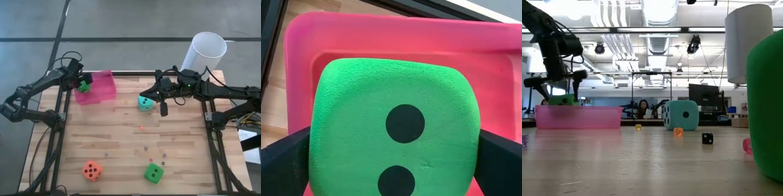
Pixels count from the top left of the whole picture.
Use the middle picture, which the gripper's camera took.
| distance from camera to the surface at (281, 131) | 168 millimetres |
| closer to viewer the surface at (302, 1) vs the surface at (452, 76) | the surface at (452, 76) |
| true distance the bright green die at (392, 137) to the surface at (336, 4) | 158 millimetres |
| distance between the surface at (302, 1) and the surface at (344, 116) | 153 millimetres |
